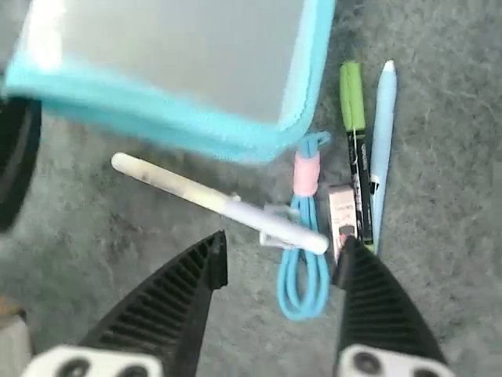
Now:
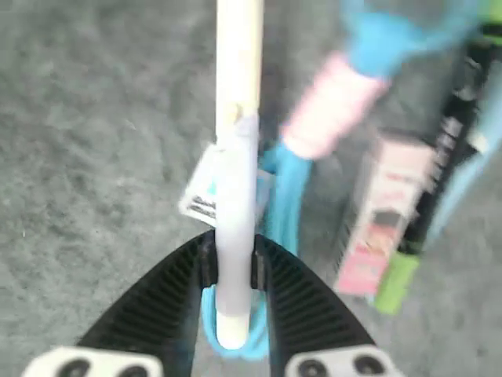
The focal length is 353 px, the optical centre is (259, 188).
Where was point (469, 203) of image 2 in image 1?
[394, 208]
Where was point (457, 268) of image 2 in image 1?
[408, 246]
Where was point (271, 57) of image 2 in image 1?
[265, 172]
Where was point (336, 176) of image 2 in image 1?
[317, 216]
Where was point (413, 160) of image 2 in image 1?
[347, 197]
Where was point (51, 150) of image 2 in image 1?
[175, 245]
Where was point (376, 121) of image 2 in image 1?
[325, 184]
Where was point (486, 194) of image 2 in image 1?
[401, 201]
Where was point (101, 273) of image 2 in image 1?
[212, 306]
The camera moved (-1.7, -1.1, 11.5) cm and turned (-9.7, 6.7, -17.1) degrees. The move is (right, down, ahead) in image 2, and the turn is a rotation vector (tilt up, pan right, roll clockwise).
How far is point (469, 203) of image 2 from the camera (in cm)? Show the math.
In image 1: (394, 208)
Lens distortion: small
Corrected for the turn = (394, 208) rotated by (9.7, -6.7, 17.1) degrees = (346, 181)
Parallax in x = 346 − 469 = -123 px
Pixels from centre = 346 − 259 = 87 px
Depth = (focal length × move right − pixels from centre × move ahead) ÷ parallax = (353 × (-1.7) − 87 × 11.5) ÷ (-123) = (-600.1 − 1000.5) ÷ (-123) = -1600.6 ÷ (-123) = 13.0 cm
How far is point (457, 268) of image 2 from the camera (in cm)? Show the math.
In image 1: (408, 246)
Lens distortion: small
Corrected for the turn = (408, 246) rotated by (9.7, -6.7, 17.1) degrees = (346, 218)
Parallax in x = 346 − 457 = -111 px
Pixels from centre = 346 − 259 = 87 px
Depth = (focal length × move right − pixels from centre × move ahead) ÷ parallax = (353 × (-1.7) − 87 × 11.5) ÷ (-111) = (-600.1 − 1000.5) ÷ (-111) = -1600.6 ÷ (-111) = 14.4 cm
